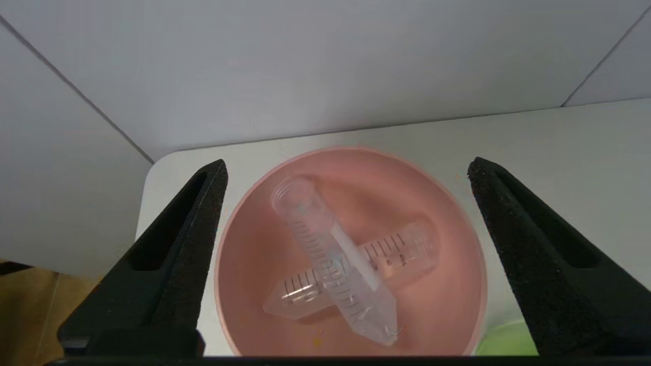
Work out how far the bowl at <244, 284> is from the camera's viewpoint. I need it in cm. 20.5cm.
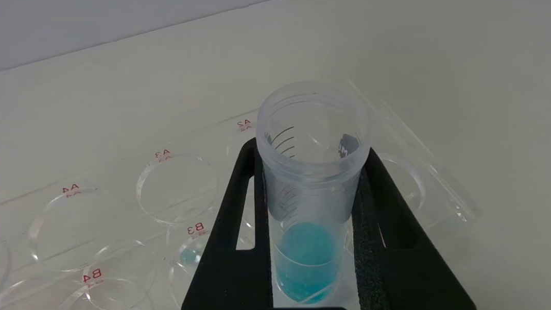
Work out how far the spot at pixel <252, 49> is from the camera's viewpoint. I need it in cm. 29.4cm.
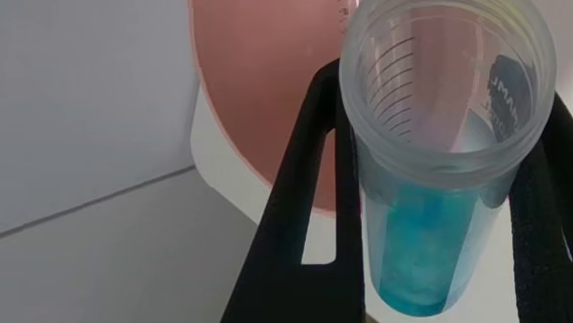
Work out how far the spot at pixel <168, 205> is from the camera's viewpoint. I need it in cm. 46.1cm.
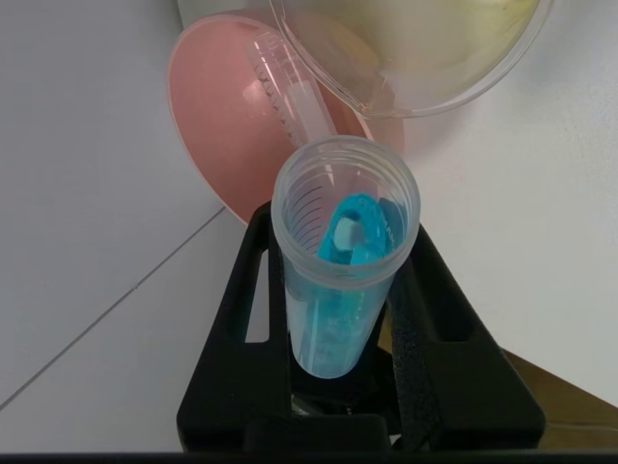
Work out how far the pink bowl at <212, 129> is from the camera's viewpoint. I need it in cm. 27.9cm.
